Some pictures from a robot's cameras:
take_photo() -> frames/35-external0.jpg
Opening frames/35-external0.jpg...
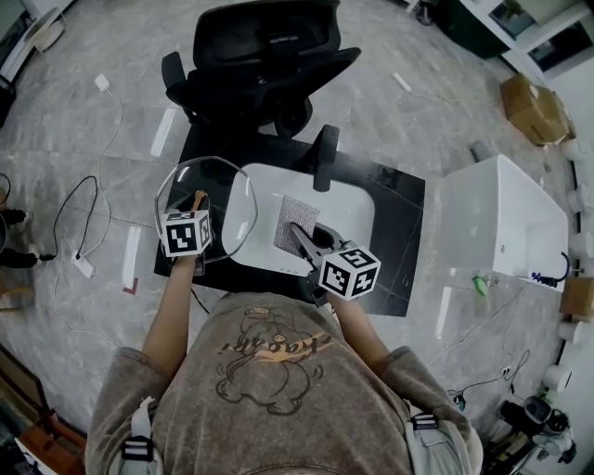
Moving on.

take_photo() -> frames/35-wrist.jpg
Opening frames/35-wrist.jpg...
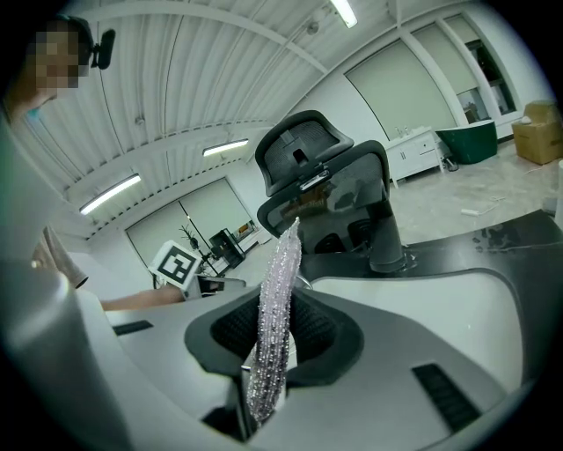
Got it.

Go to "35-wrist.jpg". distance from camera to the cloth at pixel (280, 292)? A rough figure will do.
0.1 m.
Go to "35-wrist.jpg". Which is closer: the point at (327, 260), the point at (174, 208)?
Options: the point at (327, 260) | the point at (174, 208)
the point at (327, 260)
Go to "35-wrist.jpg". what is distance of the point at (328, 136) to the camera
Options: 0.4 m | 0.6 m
0.4 m
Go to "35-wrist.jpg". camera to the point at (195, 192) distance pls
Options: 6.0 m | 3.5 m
3.5 m
